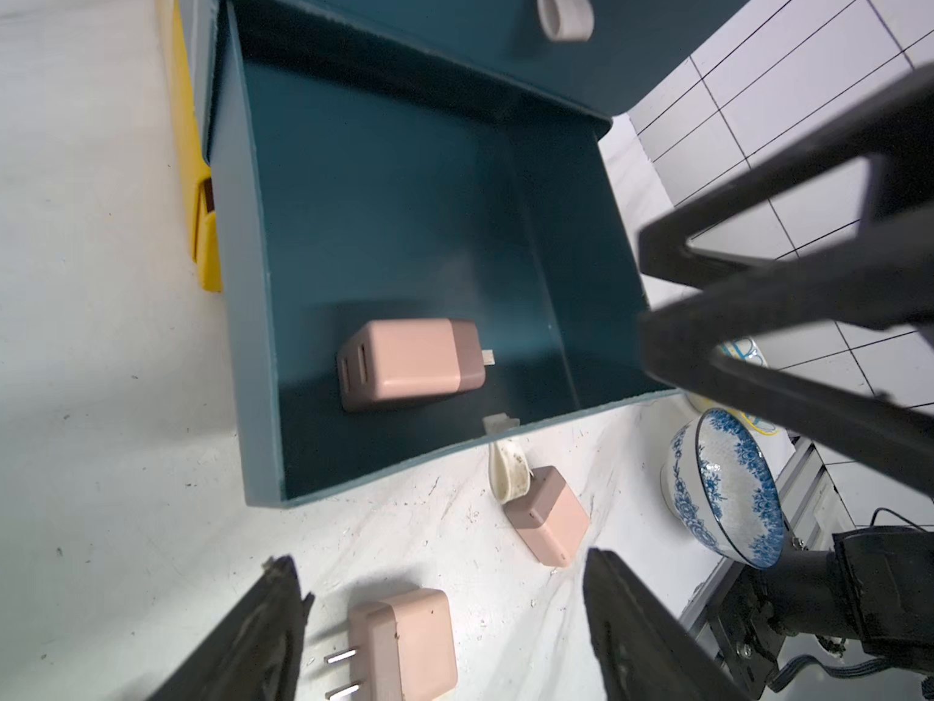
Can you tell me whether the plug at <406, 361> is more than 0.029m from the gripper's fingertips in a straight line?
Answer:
Yes
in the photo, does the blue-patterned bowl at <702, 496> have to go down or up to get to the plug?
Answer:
up
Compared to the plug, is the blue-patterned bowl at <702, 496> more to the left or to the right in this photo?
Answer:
right
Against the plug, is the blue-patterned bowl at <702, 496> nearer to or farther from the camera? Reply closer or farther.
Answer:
farther
